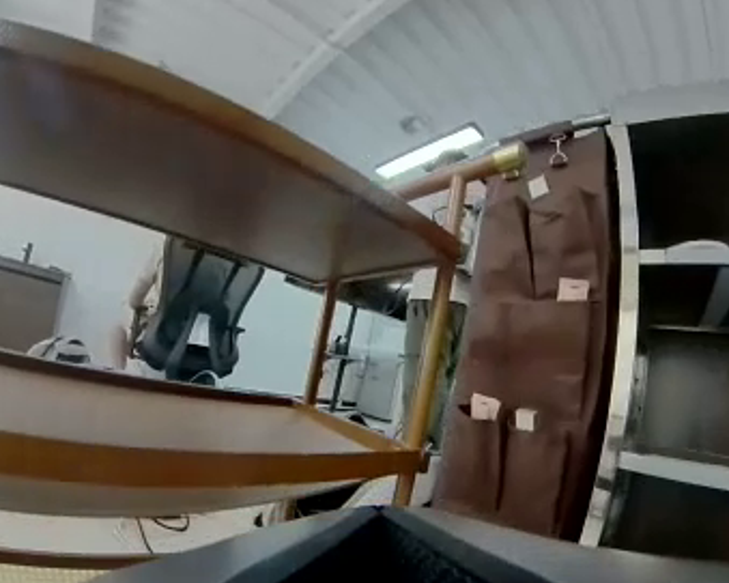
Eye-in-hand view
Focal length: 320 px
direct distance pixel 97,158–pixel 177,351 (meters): 1.37
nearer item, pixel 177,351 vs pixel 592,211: pixel 592,211
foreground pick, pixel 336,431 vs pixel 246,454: pixel 246,454
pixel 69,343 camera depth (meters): 0.90
